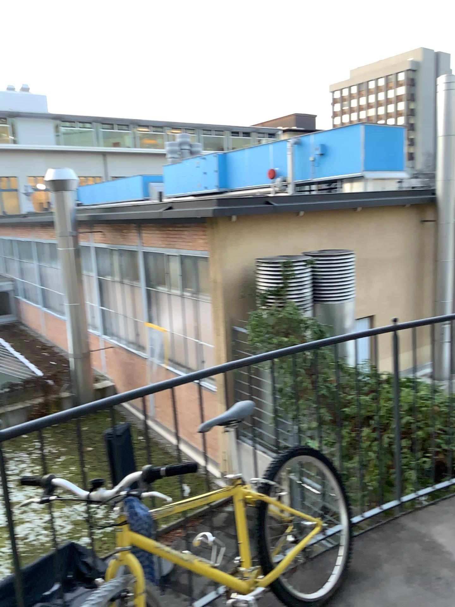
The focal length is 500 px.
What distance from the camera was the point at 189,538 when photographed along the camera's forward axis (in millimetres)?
1909

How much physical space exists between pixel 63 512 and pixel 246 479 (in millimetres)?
693

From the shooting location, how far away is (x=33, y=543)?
5.09 feet

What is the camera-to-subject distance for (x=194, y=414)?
1958 millimetres

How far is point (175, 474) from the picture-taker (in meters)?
1.43

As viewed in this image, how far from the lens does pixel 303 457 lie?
7.39 feet

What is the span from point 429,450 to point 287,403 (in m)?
1.07

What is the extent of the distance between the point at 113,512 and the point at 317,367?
1.09m

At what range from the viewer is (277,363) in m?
2.21

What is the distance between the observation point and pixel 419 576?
220 cm

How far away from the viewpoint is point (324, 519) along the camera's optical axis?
7.18 feet

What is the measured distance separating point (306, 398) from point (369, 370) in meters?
0.41

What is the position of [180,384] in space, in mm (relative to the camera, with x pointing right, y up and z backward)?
(-180, -338, -1948)

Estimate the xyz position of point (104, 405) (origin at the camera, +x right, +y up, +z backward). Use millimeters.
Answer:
(-426, -378, -1750)

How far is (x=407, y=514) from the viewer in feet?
8.62

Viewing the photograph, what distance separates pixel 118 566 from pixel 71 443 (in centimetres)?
40

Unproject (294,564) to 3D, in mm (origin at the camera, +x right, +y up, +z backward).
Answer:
(297, -1180, -2217)
